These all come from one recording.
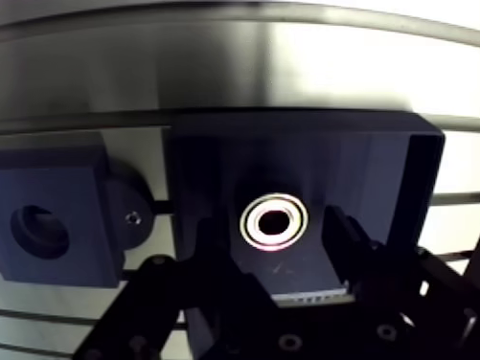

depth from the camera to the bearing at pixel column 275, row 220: 18.5 cm
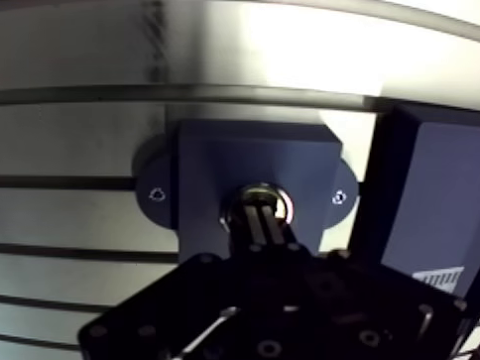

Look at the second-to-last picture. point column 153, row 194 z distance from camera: 18.9 cm
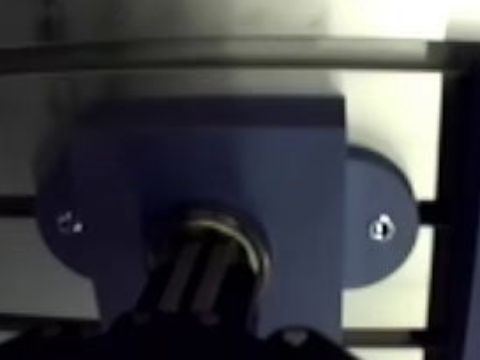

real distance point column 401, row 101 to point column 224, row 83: 5.0 cm
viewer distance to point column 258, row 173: 17.7 cm
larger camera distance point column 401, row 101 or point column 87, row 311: Point column 87, row 311
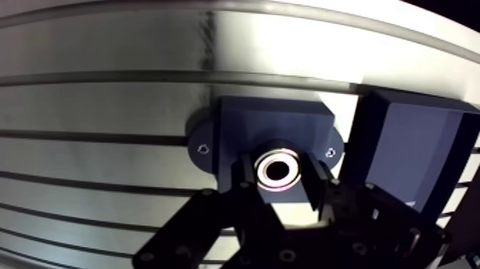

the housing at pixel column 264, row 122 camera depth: 17.1 cm
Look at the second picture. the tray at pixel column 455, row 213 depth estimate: 22.4 cm
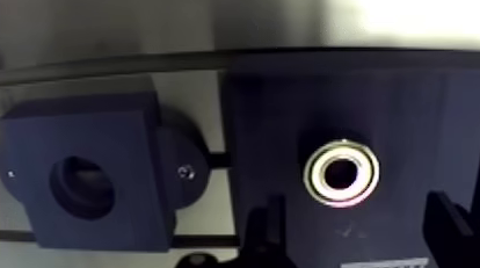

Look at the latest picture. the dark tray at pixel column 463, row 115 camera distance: 18.9 cm
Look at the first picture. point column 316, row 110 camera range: 17.2 cm
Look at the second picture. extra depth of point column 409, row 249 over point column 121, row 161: 4.4 cm
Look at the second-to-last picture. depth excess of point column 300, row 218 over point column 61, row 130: 5.4 cm
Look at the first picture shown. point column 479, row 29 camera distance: 15.6 cm
